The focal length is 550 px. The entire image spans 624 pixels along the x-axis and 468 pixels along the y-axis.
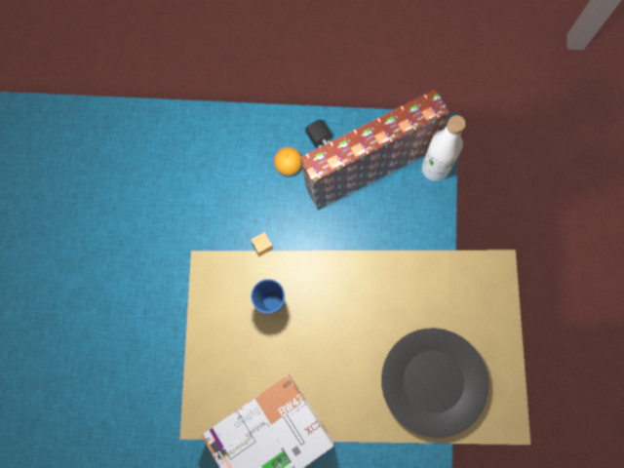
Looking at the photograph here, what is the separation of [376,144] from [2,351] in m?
0.896

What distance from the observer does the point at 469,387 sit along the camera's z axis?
1.093 metres

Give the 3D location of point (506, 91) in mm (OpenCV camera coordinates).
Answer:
(774, -568, 2185)

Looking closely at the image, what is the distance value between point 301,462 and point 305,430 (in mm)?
57

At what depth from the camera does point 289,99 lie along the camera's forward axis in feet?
7.310

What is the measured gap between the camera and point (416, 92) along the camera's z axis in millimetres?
2205

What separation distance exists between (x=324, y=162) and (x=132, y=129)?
0.519 meters

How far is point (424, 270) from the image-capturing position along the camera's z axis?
1.159m

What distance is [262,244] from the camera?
1159mm

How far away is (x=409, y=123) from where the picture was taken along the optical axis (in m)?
1.028

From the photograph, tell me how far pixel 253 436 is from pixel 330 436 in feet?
0.511

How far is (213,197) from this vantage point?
1.223 meters

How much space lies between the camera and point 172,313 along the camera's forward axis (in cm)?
116.8

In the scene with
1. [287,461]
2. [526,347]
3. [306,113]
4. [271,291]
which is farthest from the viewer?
[526,347]

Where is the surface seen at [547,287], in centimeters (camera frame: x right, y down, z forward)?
(85.7, 19.3, 199.9)

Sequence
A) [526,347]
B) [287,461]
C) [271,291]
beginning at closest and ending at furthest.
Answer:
1. [287,461]
2. [271,291]
3. [526,347]

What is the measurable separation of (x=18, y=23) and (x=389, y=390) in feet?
7.477

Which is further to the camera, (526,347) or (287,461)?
(526,347)

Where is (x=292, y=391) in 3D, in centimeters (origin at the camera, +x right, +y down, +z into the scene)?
(-3.8, 30.0, 104.5)

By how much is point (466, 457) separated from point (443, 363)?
0.960 meters

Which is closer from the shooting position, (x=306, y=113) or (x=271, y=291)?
(x=271, y=291)

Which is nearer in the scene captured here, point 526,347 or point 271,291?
point 271,291

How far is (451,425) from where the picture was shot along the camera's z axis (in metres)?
1.074
